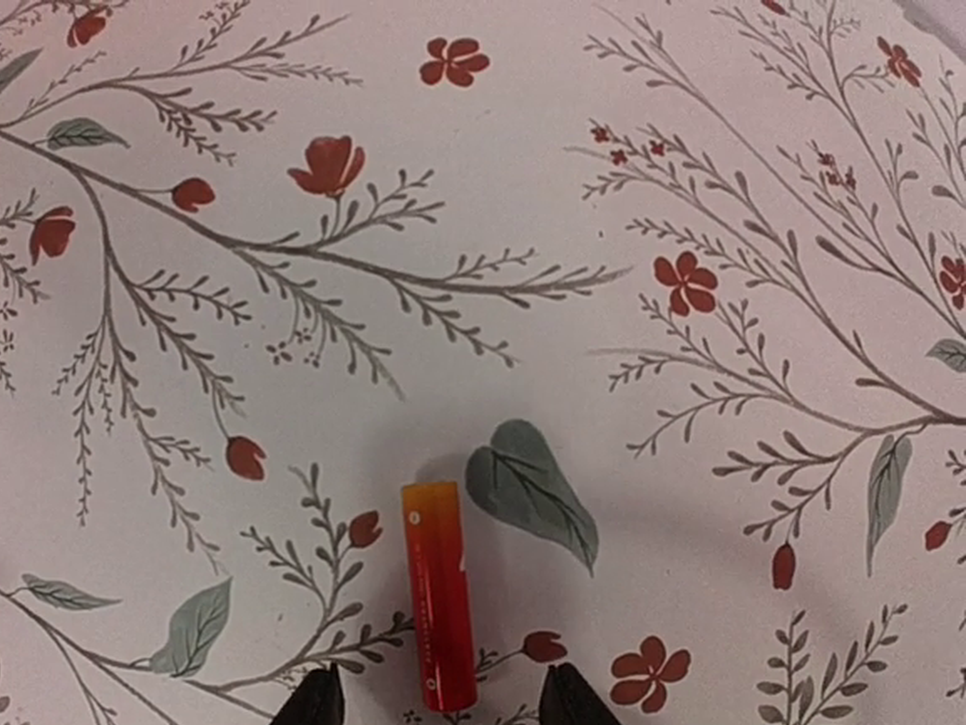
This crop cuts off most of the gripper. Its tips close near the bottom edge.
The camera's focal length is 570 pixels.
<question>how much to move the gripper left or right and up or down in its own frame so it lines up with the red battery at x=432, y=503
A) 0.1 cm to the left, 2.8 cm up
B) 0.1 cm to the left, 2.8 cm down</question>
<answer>A</answer>
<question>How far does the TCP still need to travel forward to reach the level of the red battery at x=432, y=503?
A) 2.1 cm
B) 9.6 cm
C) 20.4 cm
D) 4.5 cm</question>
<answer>A</answer>
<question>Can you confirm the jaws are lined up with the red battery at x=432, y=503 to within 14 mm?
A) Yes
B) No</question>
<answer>B</answer>
